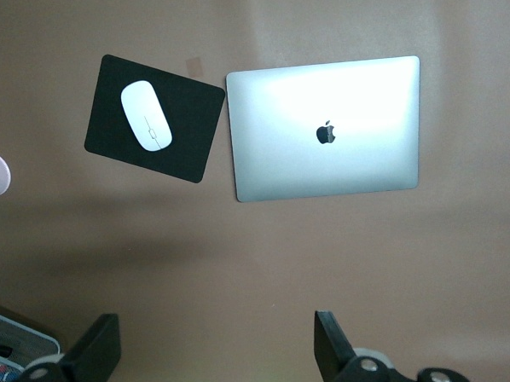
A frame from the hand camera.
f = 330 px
The silver-grey laptop seen at <322, 128> sits 432 millimeters from the gripper's fingertips.
